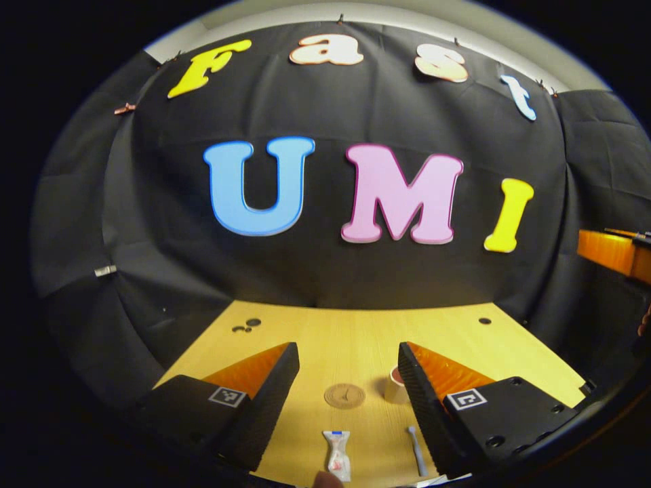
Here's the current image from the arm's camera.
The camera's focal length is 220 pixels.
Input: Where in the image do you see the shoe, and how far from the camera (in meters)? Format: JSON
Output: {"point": null, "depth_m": null}
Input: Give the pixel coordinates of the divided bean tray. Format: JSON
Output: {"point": null}
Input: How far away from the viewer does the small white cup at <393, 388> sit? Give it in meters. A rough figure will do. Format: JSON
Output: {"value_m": 0.32}
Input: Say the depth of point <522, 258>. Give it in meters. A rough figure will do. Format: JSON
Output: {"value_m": 0.61}
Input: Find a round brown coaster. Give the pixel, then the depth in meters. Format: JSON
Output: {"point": [344, 396], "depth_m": 0.37}
